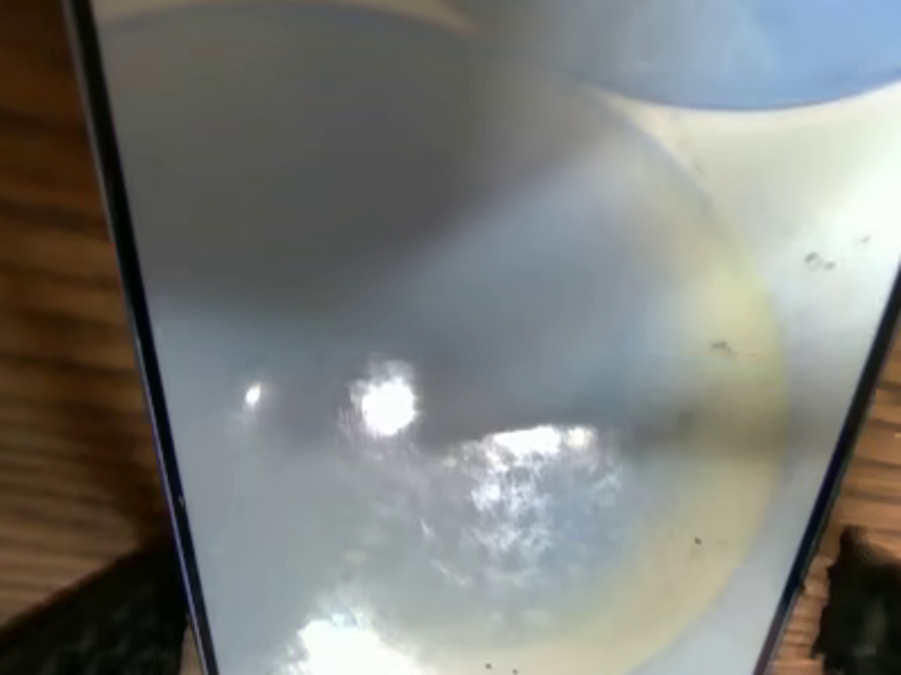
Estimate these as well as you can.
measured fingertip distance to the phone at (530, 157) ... 6 cm
